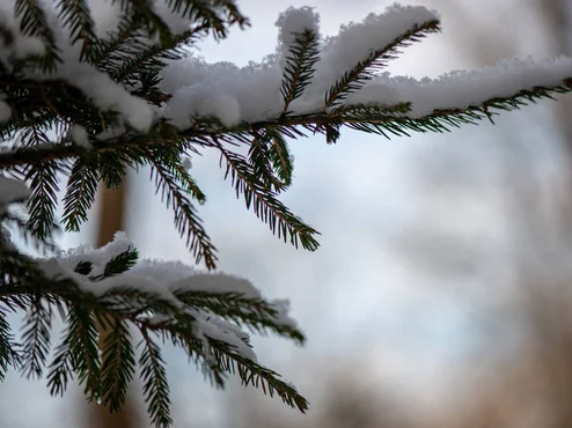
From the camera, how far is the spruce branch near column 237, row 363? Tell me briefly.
About 61.9cm.
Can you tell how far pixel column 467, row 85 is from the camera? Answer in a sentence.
The depth is 63.5cm.
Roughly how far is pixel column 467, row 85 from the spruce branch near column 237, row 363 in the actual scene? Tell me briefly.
Close to 26.3cm.
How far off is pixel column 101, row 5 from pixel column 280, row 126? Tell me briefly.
Best guess: 15.7cm.
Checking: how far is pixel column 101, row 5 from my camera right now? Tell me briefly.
63.1cm.
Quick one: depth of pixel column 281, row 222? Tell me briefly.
About 68.0cm.
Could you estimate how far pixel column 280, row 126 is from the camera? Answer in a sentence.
It's about 64.7cm away.
